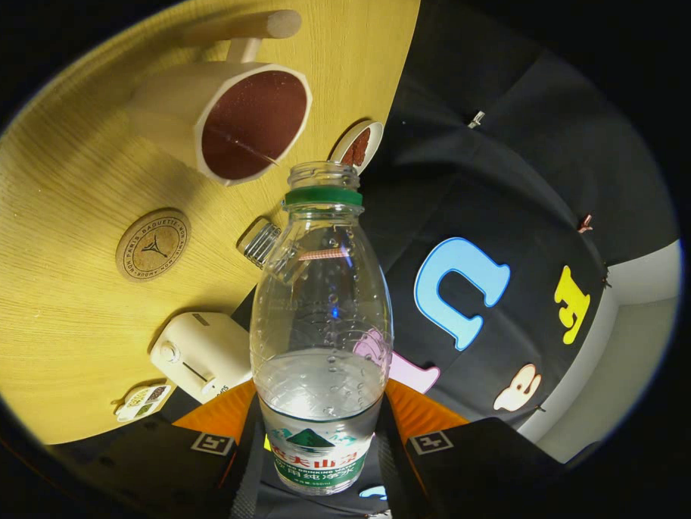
I'm wondering how far the round cork coaster at column 153, row 244 is from the pale cup at column 244, row 120. In inches, please.
approximately 6.5 inches

is the pale cup at column 244, row 120 closer than 3 inches to the camera
Reply YES or NO.
NO

Which of pixel column 284, row 116 and the round cork coaster at column 153, row 244 is at the front, depth-wise?
pixel column 284, row 116

Quick one: depth of pixel column 322, row 117 in inches?
approximately 14.1 inches

In this picture, how far from the camera is pixel column 459, row 175 in inches?
approximately 30.3 inches

Please give distance of pixel column 400, row 320 from pixel column 459, row 175. In inches, please.
approximately 23.7 inches

What is the depth value of pixel column 168, row 352 in inches?
approximately 9.7 inches

Which is the far one, pixel column 266, row 179 or pixel column 145, row 330?
pixel column 266, row 179

